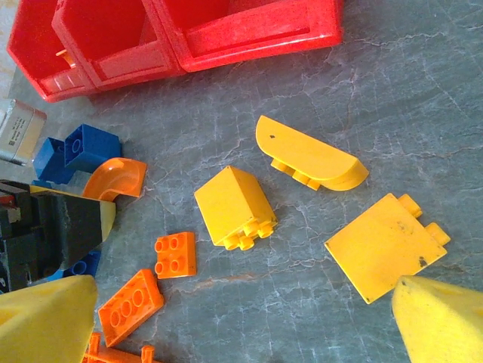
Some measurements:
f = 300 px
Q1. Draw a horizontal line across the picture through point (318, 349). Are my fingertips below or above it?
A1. Above

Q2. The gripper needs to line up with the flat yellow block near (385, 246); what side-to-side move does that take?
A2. 60 mm right

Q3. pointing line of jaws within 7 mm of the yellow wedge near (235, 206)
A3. No

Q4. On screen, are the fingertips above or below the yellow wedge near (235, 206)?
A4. Below

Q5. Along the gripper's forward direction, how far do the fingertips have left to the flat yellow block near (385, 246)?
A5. 32 mm

